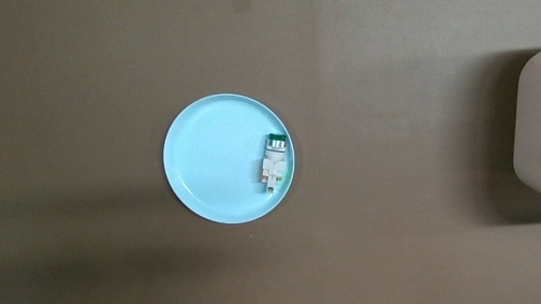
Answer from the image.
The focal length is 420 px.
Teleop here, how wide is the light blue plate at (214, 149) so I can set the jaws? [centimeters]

18.5

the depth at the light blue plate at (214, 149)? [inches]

23.5

